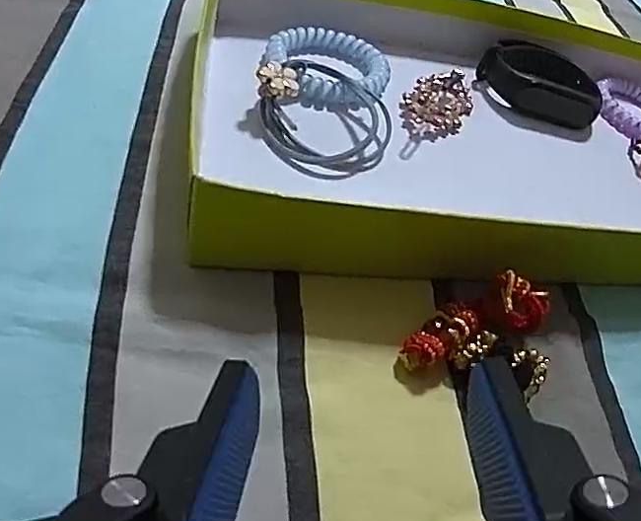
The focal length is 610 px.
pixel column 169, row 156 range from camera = 8.2 in.
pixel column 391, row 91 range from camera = 10.1 in.
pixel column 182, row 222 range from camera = 7.5 in.
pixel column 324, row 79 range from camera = 9.9 in.
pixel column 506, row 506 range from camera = 3.4 in.
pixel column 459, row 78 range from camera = 10.4 in.
